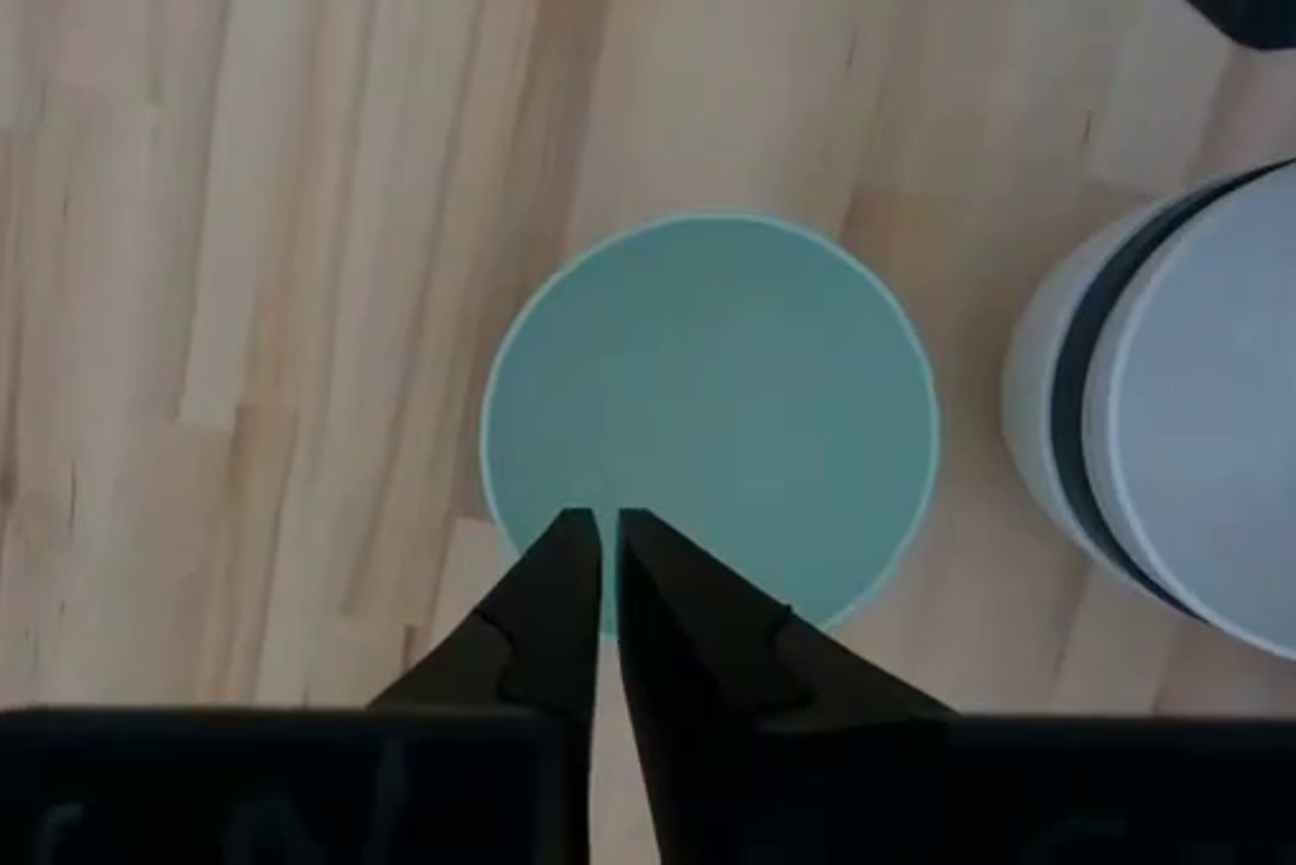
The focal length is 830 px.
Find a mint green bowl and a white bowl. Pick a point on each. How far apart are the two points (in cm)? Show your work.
Mint green bowl: at (710, 394), depth ≈ 32.2 cm
White bowl: at (1220, 371), depth ≈ 24.8 cm
Offset in the image plane ≈ 14.1 cm
Depth offset = 32.2 - 24.8 = 7.4 cm
Distance = sqrt(offset in the image plane^2 + depth offset^2) = sqrt(14.1^2 + 7.4^2) = 15.9 cm
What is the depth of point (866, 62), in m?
0.33
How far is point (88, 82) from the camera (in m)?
0.32
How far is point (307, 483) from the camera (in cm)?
34.0
